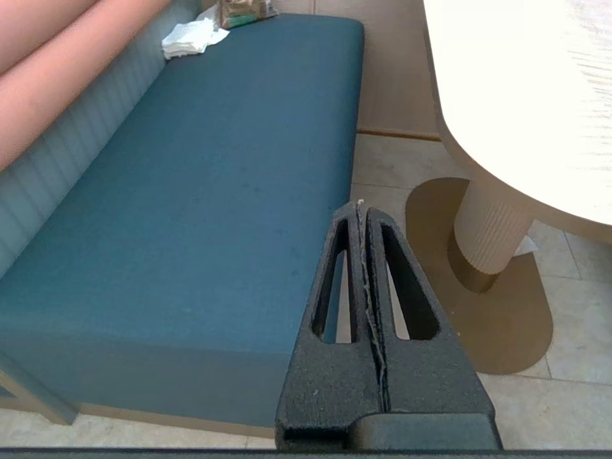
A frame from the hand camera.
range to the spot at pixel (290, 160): 0.818 m
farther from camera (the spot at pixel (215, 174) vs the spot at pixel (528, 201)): the spot at pixel (215, 174)
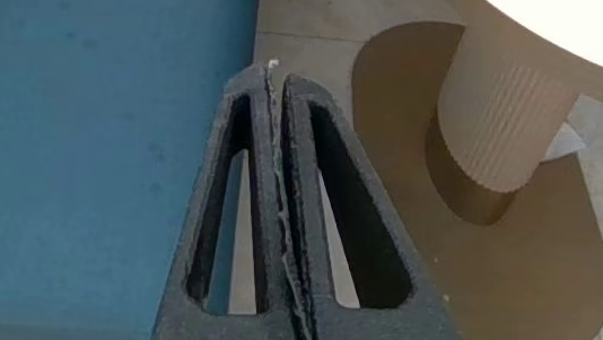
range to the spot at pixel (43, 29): 0.728 m
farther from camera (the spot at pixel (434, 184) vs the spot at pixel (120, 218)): the spot at pixel (434, 184)
